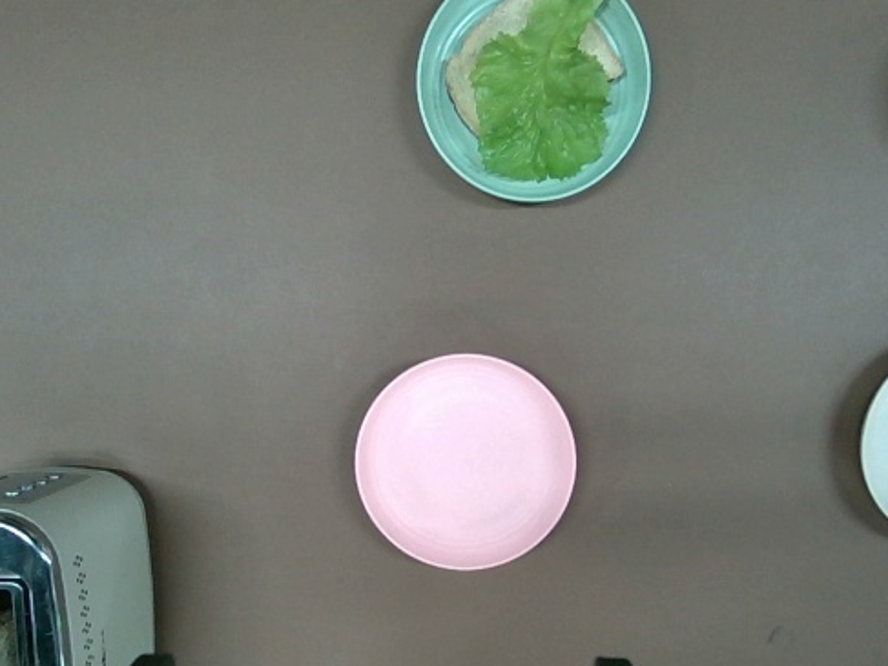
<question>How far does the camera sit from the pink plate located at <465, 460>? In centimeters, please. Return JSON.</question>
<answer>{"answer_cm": 66.4}</answer>
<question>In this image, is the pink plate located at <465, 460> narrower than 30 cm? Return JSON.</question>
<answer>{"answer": true}</answer>
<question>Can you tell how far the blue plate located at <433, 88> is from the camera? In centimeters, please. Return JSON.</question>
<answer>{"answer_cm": 60.5}</answer>
